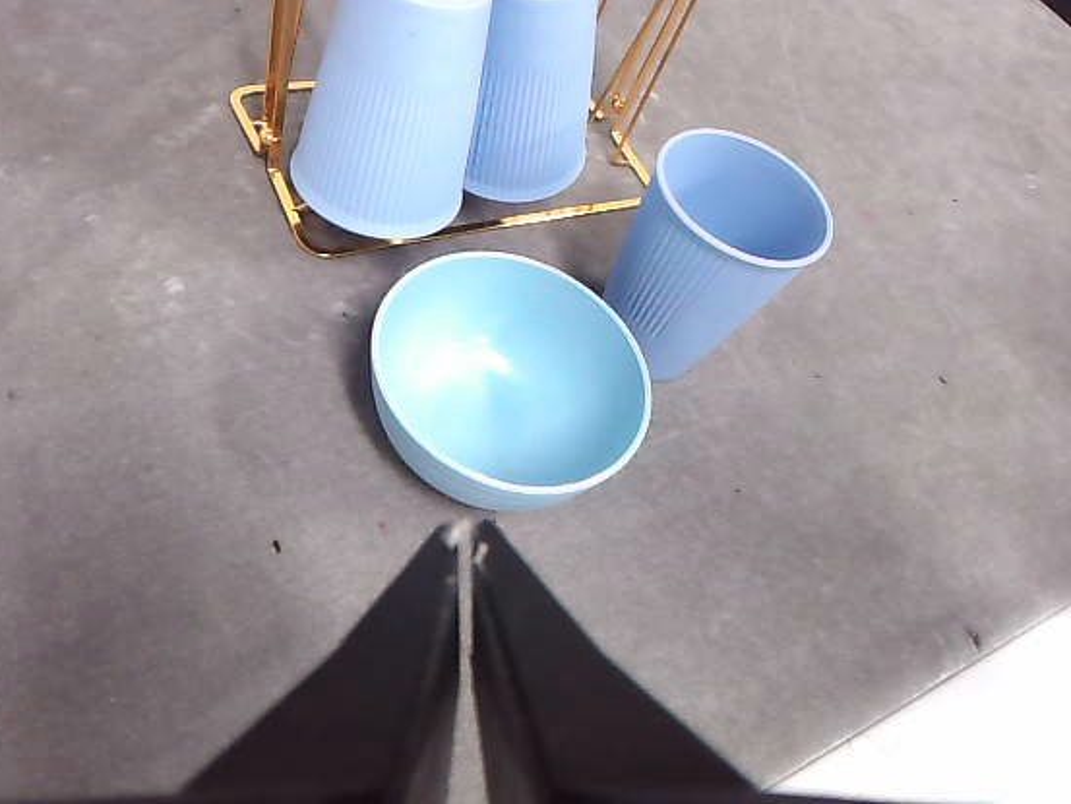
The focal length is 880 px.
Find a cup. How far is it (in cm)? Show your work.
Location: (733, 221)
Endpoints: (652, 185), (758, 308)
Apparent span = √((758 - 652)² + (308 - 185)²) = 162 px
True span ≈ 7.4 cm
Depth = focal length · true span / apparent span = 880 · 7.4 / 162 = 40.2 cm
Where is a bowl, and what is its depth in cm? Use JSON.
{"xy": [510, 372], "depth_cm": 41.1}
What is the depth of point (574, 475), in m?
0.359
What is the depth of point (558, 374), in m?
0.405
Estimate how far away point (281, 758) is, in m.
0.071
